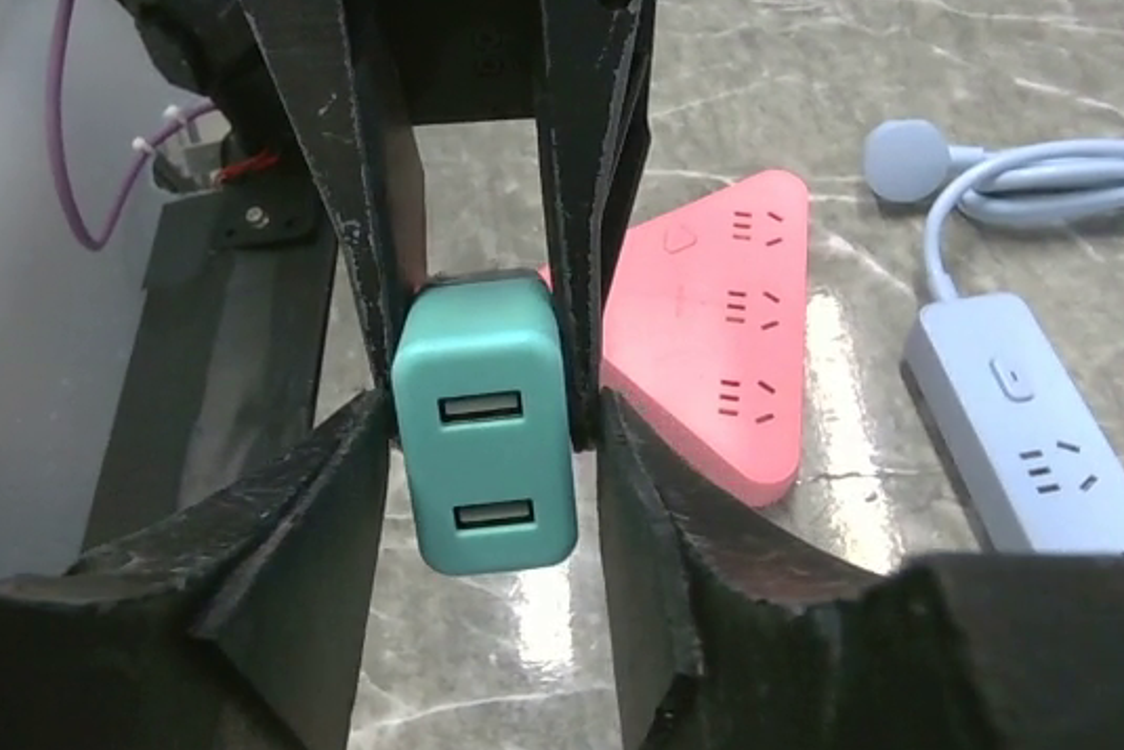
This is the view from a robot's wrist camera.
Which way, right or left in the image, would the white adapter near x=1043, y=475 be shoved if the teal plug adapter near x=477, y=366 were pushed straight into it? right
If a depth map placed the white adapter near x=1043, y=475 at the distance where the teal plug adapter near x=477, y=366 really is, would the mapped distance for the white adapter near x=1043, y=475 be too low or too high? too low
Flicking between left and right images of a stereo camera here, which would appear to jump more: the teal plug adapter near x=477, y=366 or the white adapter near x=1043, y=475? the teal plug adapter
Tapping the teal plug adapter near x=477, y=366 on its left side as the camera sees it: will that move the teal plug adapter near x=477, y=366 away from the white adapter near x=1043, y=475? no
